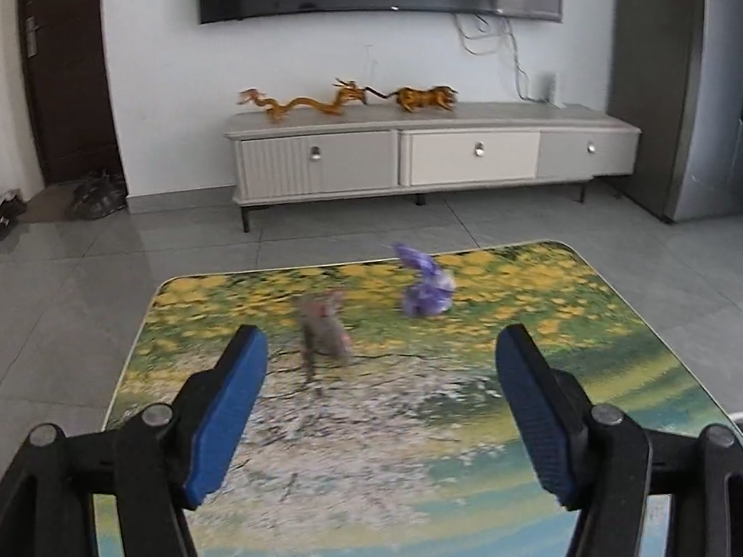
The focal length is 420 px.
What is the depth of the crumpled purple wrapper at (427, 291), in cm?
47.2
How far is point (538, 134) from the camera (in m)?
1.641
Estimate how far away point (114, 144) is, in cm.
212.8
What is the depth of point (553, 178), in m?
1.749
